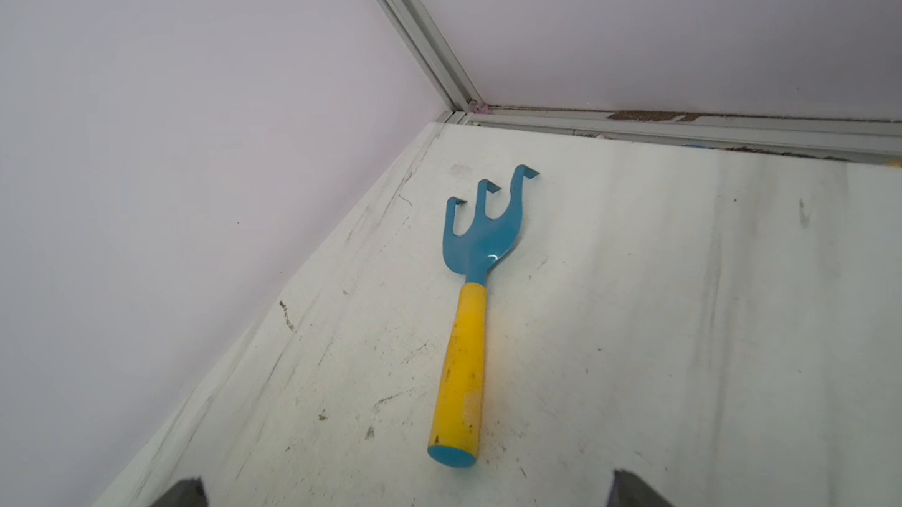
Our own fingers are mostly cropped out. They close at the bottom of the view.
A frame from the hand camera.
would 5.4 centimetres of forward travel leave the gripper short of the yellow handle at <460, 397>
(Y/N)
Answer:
Y
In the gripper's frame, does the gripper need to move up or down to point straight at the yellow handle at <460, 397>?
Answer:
Move down.
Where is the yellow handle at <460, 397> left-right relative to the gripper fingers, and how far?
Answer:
Should be 3.0 centimetres to the right.
